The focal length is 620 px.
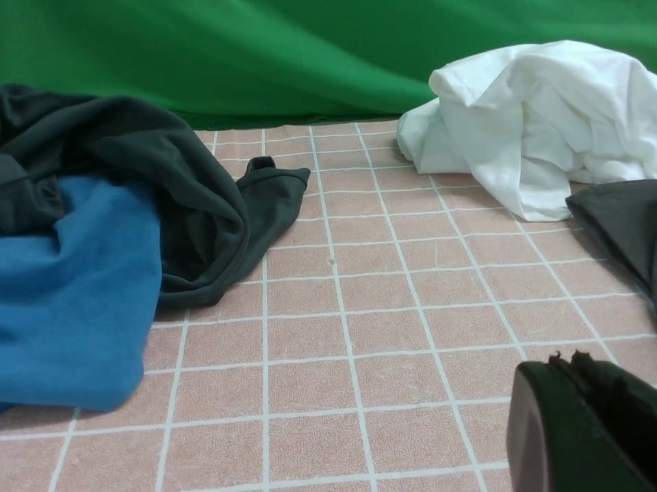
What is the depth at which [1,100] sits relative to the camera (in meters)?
0.395

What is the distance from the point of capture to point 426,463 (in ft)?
0.928

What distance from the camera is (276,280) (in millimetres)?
407

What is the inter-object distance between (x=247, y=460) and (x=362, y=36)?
0.450m

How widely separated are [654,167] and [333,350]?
307 mm

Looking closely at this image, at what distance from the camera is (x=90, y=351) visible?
32.4 centimetres

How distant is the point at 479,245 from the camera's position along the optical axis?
1.447 feet

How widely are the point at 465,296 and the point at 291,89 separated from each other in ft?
1.072

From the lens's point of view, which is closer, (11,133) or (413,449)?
(413,449)

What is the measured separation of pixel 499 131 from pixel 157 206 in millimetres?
274

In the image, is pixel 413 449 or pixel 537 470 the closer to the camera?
pixel 537 470

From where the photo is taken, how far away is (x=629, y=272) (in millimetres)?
406

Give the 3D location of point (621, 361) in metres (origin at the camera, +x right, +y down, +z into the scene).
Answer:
(0.160, 0.063, 0.338)

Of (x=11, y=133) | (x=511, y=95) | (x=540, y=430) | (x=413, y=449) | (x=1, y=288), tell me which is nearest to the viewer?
(x=540, y=430)

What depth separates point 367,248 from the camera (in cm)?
43.9

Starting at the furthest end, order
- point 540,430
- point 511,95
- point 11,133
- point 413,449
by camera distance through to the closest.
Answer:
point 511,95, point 11,133, point 413,449, point 540,430

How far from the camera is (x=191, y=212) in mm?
375

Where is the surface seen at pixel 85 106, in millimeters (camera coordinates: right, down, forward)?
(-145, -83, 374)

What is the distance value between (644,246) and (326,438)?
25.9cm

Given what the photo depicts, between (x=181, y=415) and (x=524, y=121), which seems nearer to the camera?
(x=181, y=415)

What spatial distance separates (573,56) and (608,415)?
43.2cm

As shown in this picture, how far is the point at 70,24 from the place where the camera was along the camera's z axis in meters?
0.586

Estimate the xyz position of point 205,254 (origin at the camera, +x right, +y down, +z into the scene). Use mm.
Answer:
(-76, 5, 380)
